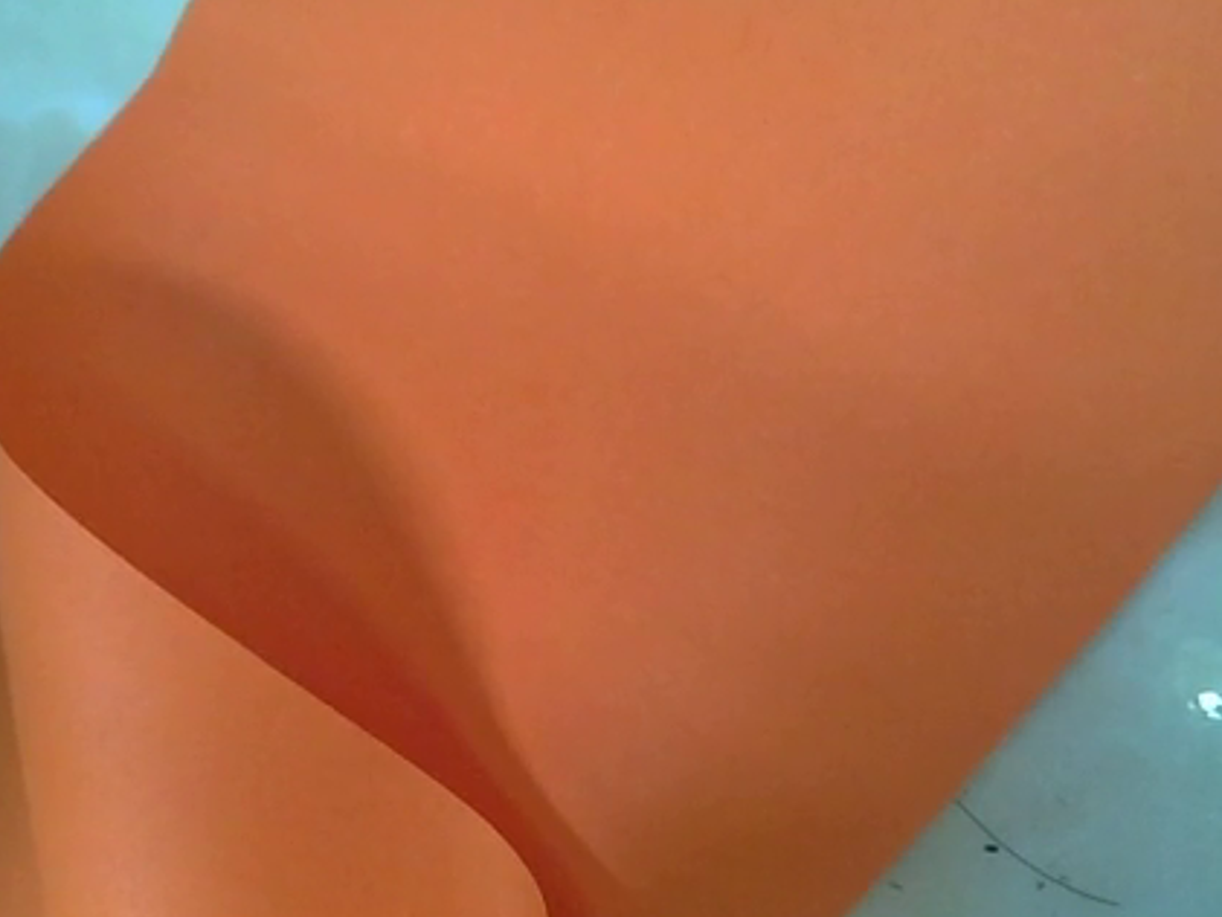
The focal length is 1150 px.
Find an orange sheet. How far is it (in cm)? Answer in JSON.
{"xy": [596, 381], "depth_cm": 9.3}
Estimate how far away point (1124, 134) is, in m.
0.08
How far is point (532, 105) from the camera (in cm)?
9.3
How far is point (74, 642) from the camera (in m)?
0.10
